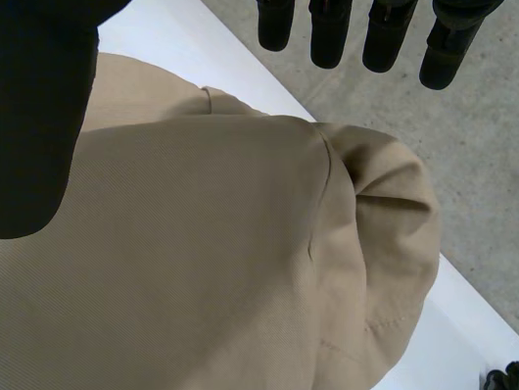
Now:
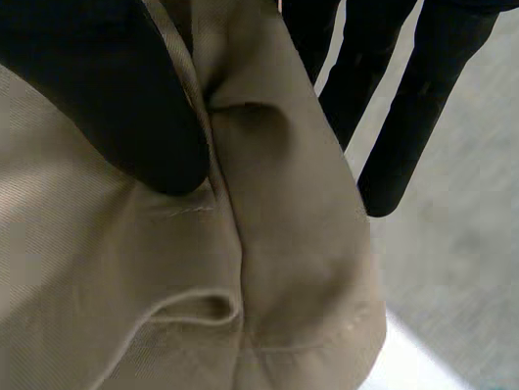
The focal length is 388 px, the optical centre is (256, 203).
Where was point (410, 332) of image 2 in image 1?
[478, 290]
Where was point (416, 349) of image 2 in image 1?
[484, 305]
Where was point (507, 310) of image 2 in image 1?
out of view
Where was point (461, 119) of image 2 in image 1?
out of view
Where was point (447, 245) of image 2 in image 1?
out of view
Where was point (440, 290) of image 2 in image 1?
[516, 254]
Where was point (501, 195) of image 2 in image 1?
out of view
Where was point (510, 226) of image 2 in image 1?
out of view
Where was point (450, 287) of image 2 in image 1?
out of view
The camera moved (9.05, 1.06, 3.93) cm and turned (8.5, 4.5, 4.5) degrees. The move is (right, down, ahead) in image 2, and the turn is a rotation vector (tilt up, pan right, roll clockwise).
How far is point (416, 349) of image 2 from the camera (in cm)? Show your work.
In image 1: (484, 305)
Lens distortion: small
Corrected for the turn = (484, 305) rotated by (-8.5, -4.5, -4.5) degrees = (464, 346)
Disparity in x = 464 - 416 = 48 px
Pixels from centre = 464 - 256 = 208 px
Depth = (focal length * move right - pixels from centre * move ahead) / disparity = (388 * 9.05 - 208 * 3.93) / 48 = (3511.4 - 817.44) / 48 = 2693.96 / 48 = 56.1 cm
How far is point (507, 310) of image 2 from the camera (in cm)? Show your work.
In image 1: out of view, so can't triangulate
Depth by eye ~ 51.6 cm
